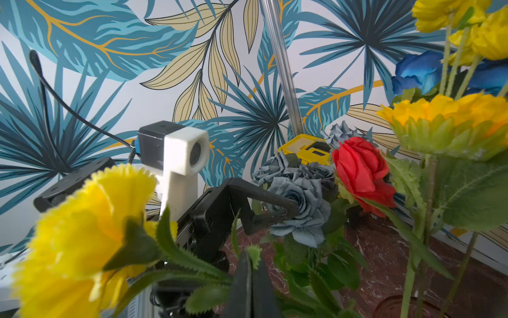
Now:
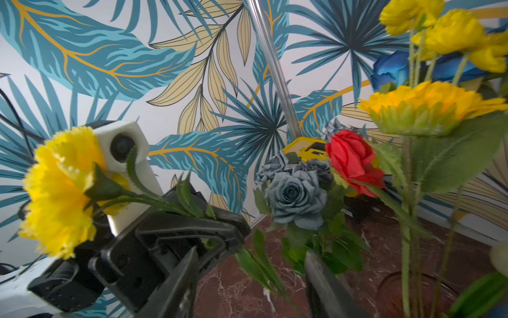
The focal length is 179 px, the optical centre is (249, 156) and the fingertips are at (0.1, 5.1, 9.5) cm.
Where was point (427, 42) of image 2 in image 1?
[474, 43]
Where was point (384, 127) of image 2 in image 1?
[408, 142]
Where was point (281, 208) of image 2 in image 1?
[279, 219]
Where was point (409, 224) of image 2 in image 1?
[422, 255]
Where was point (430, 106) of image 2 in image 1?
[474, 124]
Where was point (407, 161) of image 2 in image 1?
[429, 184]
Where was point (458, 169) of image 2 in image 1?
[497, 204]
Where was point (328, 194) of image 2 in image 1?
[331, 208]
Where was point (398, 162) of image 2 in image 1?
[416, 182]
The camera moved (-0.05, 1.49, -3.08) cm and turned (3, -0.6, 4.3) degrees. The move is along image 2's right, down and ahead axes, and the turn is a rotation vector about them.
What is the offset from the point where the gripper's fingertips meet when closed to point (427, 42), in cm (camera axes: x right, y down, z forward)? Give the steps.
Same point in image 1: (474, 43)
Lens distortion: small
Corrected for the turn = (474, 43) rotated by (-3, 0.6, -4.3) degrees = (463, 38)
Parallax in x = 463 − 427 = 36 px
Pixels from centre = 463 − 249 = 214 px
Depth = (focal length × move right − pixels from centre × move ahead) / parallax = (179 × (-0.05) − 214 × (-3.08)) / 36 = (-8.95 − (-659.12)) / 36 = 650.17 / 36 = 18.1 cm
Right of the camera ≈ 18.1 cm
Down from the camera ≈ -10.8 cm
From the fingertips = (right, down, depth) − fingertips = (18.1, -10.8, 18.1) − (0.1, 5.1, 9.5) = (18.0, -15.9, 8.6) cm
Between the fingers? no
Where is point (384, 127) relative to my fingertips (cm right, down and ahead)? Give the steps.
Same point in image 1: (408, 142)
Lens distortion: small
Corrected for the turn = (408, 142) rotated by (-3, 0.6, -4.3) degrees = (410, 139)
Parallax in x = 410 − 384 = 26 px
Pixels from centre = 410 − 249 = 161 px
Depth = (focal length × move right − pixels from centre × move ahead) / parallax = (179 × (-0.05) − 161 × (-3.08)) / 26 = (-8.95 − (-495.88)) / 26 = 486.93 / 26 = 18.7 cm
Right of the camera = (x − centre x) × depth / focal length = (384 − 249) × 18.7 / 179 = 14.1 cm
Down from the camera = (y − centre y) × depth / focal length = (127 − 156) × 18.7 / 179 = -3.0 cm
From the fingertips = (right, down, depth) − fingertips = (14.1, -3.0, 18.7) − (0.1, 5.1, 9.5) = (14.0, -8.1, 9.2) cm
Between the fingers? no
